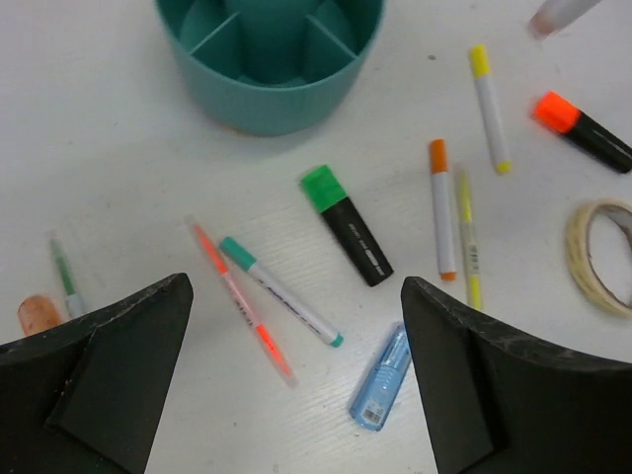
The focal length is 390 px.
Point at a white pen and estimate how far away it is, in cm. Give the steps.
Location: (240, 256)
Opposite edges: (222, 240), (340, 344)
Size in the image = √((340 - 222)² + (344 - 240)²) = 157 px
Real size ≈ 12.3 cm
Distance = focal length · real size / size in the image = 390 · 12.3 / 157 = 30.6 cm
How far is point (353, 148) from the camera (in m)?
0.336
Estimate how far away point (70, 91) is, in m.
0.316
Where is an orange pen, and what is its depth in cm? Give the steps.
Location: (253, 320)
Opposite edges: (190, 218), (293, 384)
Size in the image = √((293 - 190)² + (384 - 218)²) = 195 px
Real size ≈ 15.4 cm
Distance = focal length · real size / size in the image = 390 · 15.4 / 195 = 30.8 cm
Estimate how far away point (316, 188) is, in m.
0.313
